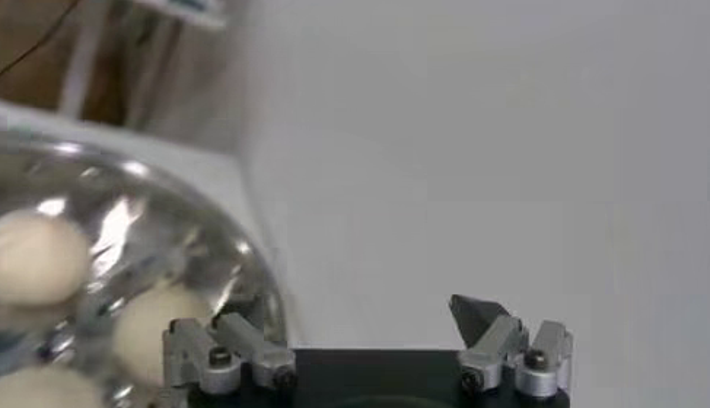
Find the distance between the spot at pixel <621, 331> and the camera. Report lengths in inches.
13.3 inches

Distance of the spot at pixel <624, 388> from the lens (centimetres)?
33.2 centimetres

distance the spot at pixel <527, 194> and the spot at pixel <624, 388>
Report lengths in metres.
0.163 metres

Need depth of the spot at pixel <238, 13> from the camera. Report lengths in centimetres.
110.1 centimetres

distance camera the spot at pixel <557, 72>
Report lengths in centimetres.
41.2 centimetres

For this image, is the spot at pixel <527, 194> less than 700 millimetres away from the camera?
yes

